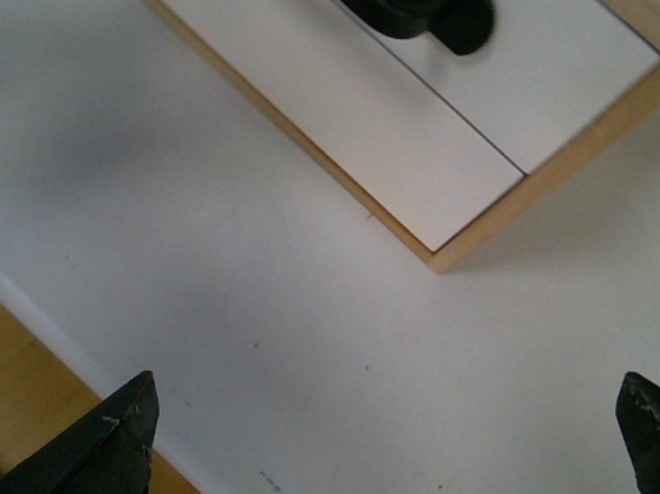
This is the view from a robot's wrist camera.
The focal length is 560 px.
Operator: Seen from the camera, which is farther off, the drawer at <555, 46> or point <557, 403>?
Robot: point <557, 403>
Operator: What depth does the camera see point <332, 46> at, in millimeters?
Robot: 286 millimeters
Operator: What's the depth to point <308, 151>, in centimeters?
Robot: 36.8 centimeters
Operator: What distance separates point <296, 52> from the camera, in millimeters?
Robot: 310 millimeters
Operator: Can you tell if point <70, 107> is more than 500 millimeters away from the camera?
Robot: no
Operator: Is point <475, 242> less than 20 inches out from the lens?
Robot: yes
